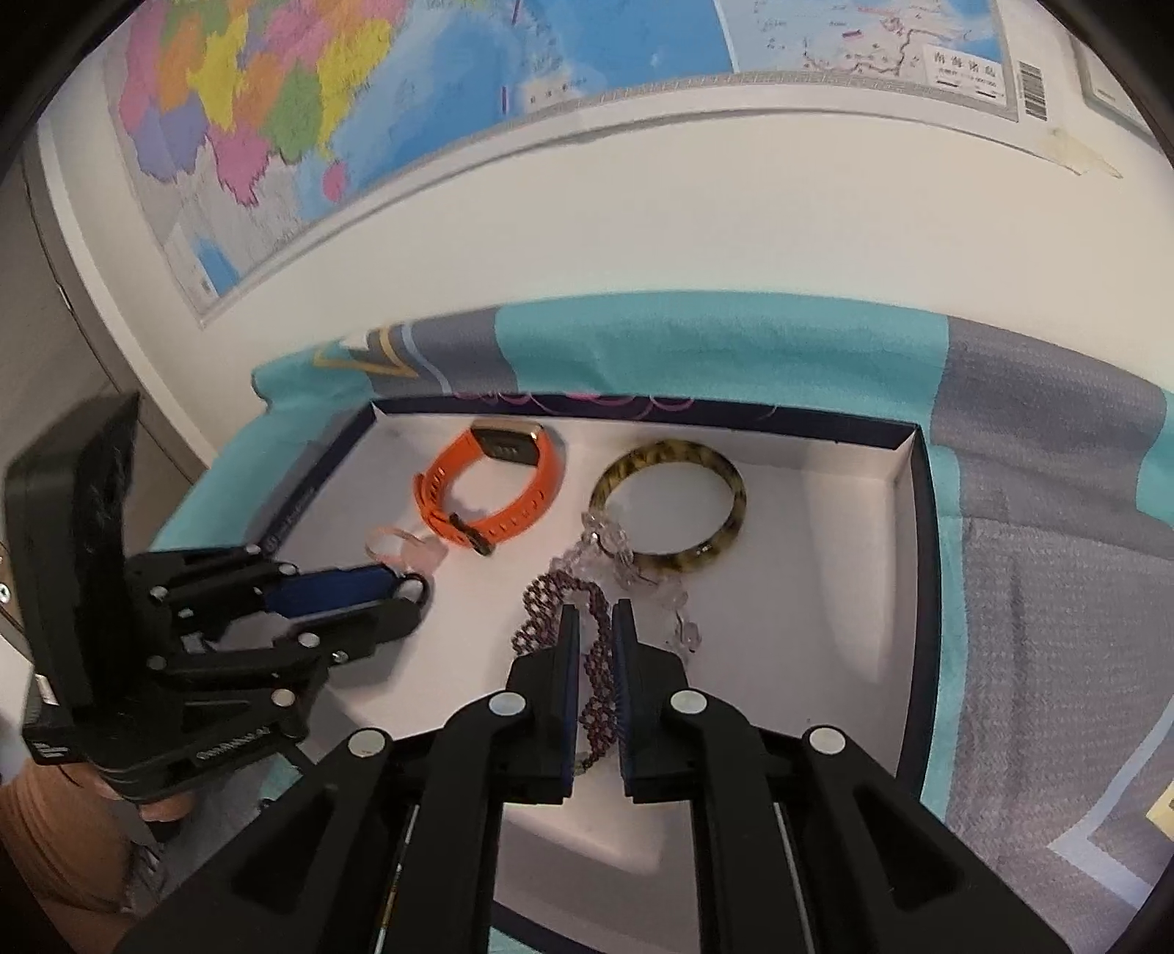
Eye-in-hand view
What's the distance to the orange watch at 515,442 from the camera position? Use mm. 202 millimeters from the camera.
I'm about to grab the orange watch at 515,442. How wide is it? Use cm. Just about 6.4 centimeters.
